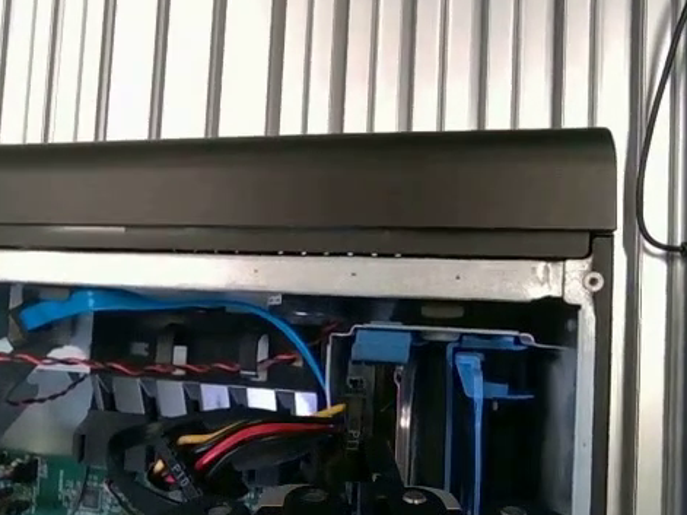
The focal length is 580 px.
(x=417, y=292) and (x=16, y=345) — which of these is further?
(x=16, y=345)

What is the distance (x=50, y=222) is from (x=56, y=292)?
0.024 m

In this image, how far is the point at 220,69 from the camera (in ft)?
1.221

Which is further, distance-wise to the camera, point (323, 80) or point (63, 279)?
point (323, 80)

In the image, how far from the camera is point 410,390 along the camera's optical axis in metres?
0.180

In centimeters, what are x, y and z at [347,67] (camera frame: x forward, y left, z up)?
(35.8, -0.2, 11.5)

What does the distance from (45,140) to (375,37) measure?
23.1 cm

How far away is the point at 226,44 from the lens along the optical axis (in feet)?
1.225

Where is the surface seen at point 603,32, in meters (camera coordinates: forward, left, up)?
(0.337, -0.144, 0.125)

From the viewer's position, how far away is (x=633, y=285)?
1.023 feet

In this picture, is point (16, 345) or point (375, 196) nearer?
point (375, 196)

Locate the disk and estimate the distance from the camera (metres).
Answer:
(406, 419), 0.175 metres

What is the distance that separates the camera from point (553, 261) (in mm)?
152

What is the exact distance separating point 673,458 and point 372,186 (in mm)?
244

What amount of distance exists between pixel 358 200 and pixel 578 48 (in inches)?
9.45

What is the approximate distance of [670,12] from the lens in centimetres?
33.1

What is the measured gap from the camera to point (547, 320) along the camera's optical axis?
166mm

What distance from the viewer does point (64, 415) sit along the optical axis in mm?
345
